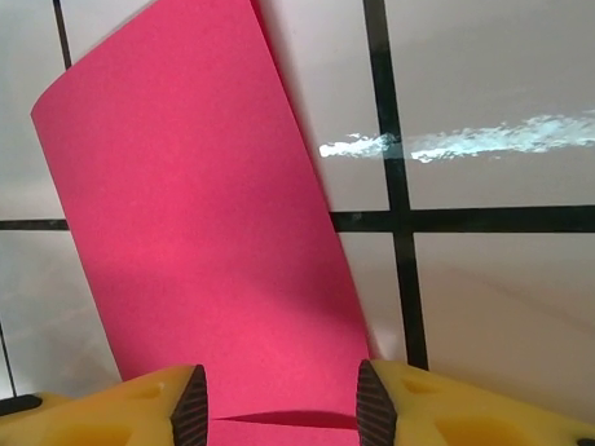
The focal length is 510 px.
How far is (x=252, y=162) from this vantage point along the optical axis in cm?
10.7

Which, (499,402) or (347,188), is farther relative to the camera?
(347,188)

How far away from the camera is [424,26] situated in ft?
0.262

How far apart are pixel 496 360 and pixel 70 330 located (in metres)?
0.147

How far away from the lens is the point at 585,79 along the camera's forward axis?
0.069 m

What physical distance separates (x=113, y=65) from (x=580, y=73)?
0.107m

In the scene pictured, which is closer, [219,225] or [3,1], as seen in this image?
[219,225]

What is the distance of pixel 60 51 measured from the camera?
145 mm

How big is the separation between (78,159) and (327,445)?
0.346 ft

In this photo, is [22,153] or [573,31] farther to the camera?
[22,153]

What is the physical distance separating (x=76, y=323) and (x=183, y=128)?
0.094 m

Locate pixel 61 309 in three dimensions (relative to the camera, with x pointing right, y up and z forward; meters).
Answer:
(-0.085, -0.031, 0.180)

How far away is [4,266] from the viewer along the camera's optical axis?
203 millimetres

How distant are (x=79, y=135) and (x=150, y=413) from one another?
10.1cm

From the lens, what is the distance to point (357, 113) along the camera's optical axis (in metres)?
0.090

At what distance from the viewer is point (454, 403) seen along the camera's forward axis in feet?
0.242

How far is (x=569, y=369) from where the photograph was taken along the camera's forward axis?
0.079 metres

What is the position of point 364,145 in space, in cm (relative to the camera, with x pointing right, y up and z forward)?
(1.2, 1.4, 9.1)

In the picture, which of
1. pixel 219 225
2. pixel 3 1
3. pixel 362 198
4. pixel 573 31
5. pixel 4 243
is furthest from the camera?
pixel 4 243

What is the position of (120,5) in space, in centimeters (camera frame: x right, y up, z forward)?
(-4.4, 5.5, 12.3)

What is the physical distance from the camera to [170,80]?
117 mm

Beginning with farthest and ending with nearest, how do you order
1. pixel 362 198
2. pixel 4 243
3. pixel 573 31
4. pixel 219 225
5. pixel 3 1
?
1. pixel 4 243
2. pixel 3 1
3. pixel 219 225
4. pixel 362 198
5. pixel 573 31

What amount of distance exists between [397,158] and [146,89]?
0.068 meters
